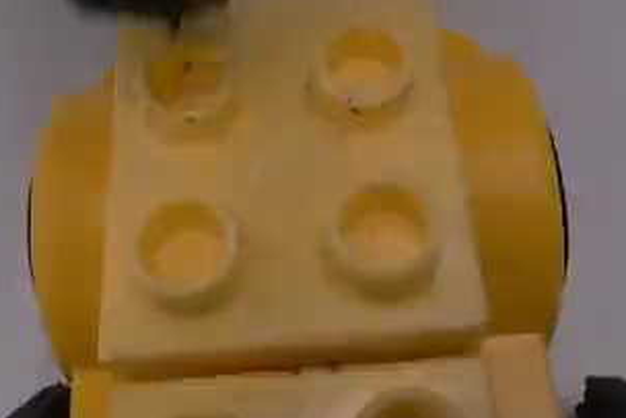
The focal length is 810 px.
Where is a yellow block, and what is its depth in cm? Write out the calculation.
Pixel: (289, 221)
Edge pixels: (109, 192), (460, 164)
Apparent size = √((460 − 109)² + (192 − 164)²) = 352 px
Actual size ≈ 3.1 cm
Distance = focal length × actual size / apparent size = 810 × 3.1 / 352 = 7.1 cm
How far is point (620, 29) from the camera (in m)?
0.13
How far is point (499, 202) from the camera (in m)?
0.08
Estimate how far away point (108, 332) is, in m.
0.07
